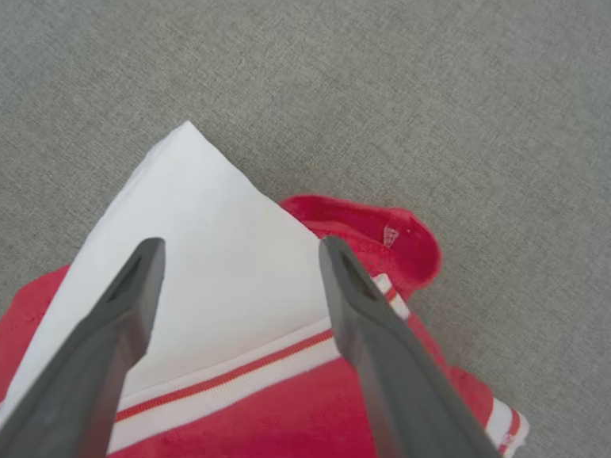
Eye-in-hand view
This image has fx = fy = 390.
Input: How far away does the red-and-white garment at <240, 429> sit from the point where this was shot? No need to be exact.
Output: around 14 cm
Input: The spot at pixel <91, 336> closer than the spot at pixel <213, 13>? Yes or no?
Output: yes
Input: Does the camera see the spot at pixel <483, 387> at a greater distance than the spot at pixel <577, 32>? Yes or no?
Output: no
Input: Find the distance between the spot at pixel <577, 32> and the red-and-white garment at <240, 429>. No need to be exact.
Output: around 24 cm
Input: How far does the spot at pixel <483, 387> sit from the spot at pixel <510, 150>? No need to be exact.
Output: around 10 cm
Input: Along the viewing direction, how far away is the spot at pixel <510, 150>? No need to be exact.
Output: around 18 cm
